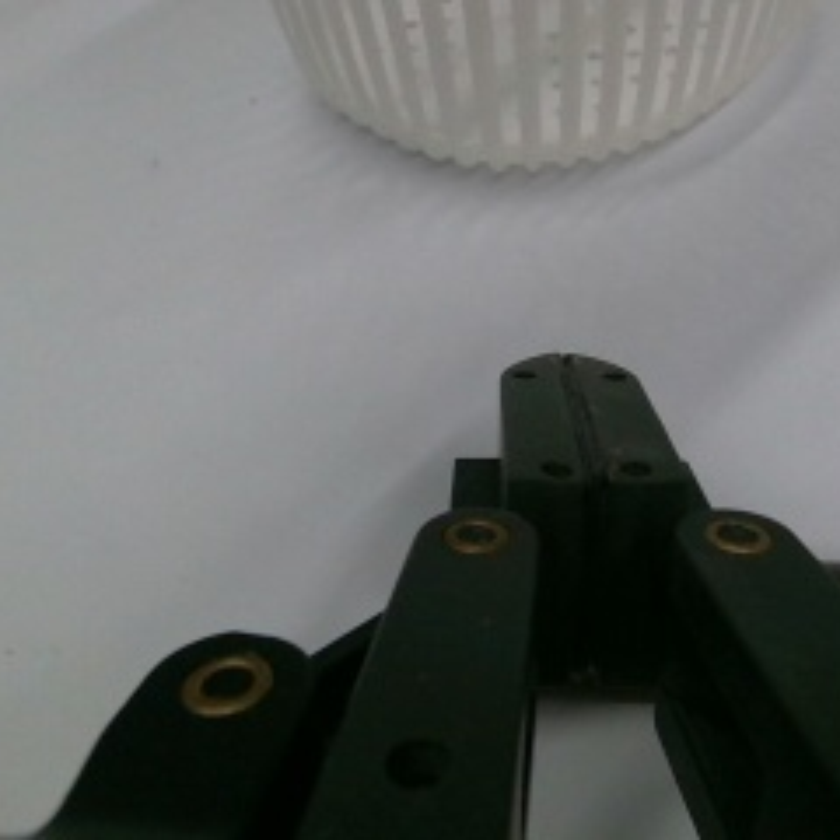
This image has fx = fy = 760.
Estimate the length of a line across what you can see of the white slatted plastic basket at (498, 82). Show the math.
True size: about 8.7 cm
Opposite edges: (313, 84), (743, 84)
Apparent size = 743 - 313 = 430 px
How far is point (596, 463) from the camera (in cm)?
8.5
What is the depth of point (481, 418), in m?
0.128
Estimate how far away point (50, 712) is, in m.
0.108
